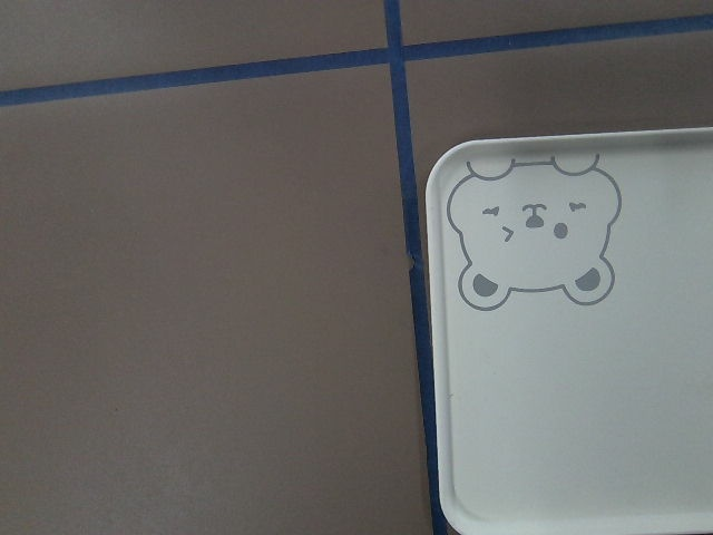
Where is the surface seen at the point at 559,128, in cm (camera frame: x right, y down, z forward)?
(13.3, -9.3, 34.0)

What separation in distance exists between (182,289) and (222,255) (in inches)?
1.42

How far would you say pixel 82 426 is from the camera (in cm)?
36.2

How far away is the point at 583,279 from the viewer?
344 millimetres

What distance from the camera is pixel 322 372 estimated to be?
1.165 feet

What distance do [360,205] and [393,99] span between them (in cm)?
7.3

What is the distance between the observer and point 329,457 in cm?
35.8

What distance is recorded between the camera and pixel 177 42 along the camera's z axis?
0.343m

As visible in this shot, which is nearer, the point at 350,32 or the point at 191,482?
the point at 350,32

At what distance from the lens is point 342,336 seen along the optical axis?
0.353 meters

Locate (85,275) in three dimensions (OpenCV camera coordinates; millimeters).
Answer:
(-186, 4, 355)

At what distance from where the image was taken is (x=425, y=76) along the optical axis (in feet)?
1.115

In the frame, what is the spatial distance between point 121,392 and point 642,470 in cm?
36.1

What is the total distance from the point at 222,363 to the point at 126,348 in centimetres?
6.7

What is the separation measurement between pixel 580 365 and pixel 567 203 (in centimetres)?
10.8

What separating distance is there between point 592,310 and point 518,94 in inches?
5.94

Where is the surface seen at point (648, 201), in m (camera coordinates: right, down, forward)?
(0.192, -0.046, 0.340)

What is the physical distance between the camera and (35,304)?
35.7 centimetres

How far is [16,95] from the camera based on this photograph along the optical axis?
0.348m
